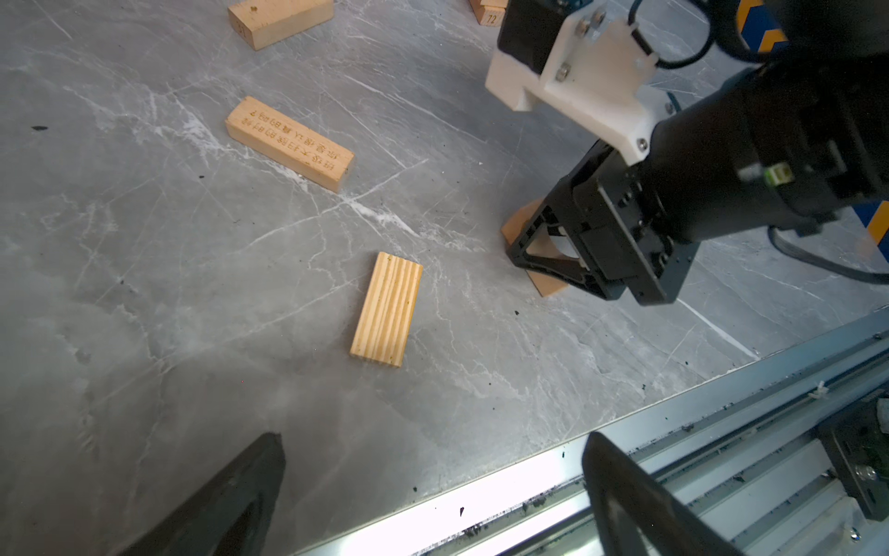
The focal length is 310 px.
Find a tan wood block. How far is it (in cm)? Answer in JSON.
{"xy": [273, 134], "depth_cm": 19.7}
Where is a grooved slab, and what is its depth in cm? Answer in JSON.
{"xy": [387, 313], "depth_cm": 18.1}
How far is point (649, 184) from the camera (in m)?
0.142
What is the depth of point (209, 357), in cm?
16.3
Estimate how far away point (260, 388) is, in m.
0.165
